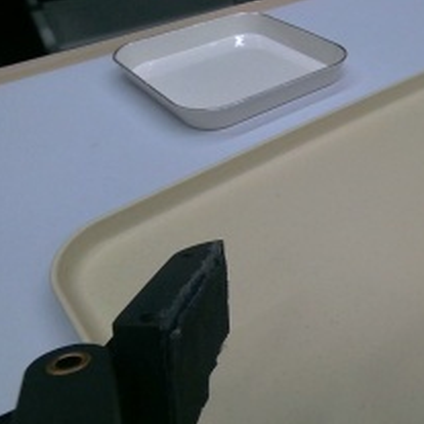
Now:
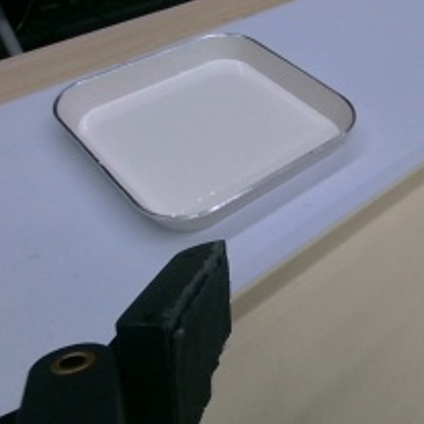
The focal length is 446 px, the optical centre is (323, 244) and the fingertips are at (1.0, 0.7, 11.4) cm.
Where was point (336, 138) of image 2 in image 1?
[326, 69]
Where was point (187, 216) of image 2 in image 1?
[210, 108]
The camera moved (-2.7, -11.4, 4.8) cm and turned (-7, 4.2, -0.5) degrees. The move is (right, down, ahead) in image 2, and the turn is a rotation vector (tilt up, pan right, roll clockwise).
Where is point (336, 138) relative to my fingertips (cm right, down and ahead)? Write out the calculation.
In image 1: (326, 69)
Lens distortion: small
Corrected for the turn = (326, 69) rotated by (7, -4.2, 0.5) degrees = (294, 2)
Parallax in y = 2 - 138 = -136 px
Pixels from centre = 2 - 244 = -242 px
Depth = (focal length * move down - pixels from centre * move ahead) / parallax = (446 * (-11.4) - (-242) * 4.8) / (-136) = (-5084.4 - (-1161.6)) / (-136) = -3922.8 / (-136) = 28.8 cm
Right of the camera = (x - centre x) * depth / focal length = (336 - 323) * 28.8 / 446 = 0.8 cm
Down from the camera = (y - centre y) * depth / focal length = (138 - 244) * 28.8 / 446 = -6.8 cm
From the fingertips = (right, down, depth) - fingertips = (0.8, -6.8, 28.8) - (1.0, 0.7, 11.4) = (-0.2, -7.5, 17.4) cm
Between the fingers? no
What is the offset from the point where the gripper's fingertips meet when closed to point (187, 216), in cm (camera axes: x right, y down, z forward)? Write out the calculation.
In image 1: (210, 108)
Lens distortion: small
Corrected for the turn = (210, 108) rotated by (7, -4.2, 0.5) degrees = (170, 41)
Parallax in y = 41 - 216 = -175 px
Pixels from centre = 41 - 244 = -203 px
Depth = (focal length * move down - pixels from centre * move ahead) / parallax = (446 * (-11.4) - (-203) * 4.8) / (-175) = (-5084.4 - (-974.4)) / (-175) = -4110 / (-175) = 23.5 cm
Right of the camera = (x - centre x) * depth / focal length = (187 - 323) * 23.5 / 446 = -7.2 cm
Down from the camera = (y - centre y) * depth / focal length = (216 - 244) * 23.5 / 446 = -1.5 cm
From the fingertips = (right, down, depth) - fingertips = (-7.2, -1.5, 23.5) - (1.0, 0.7, 11.4) = (-8.2, -2.2, 12.1) cm
Between the fingers? no
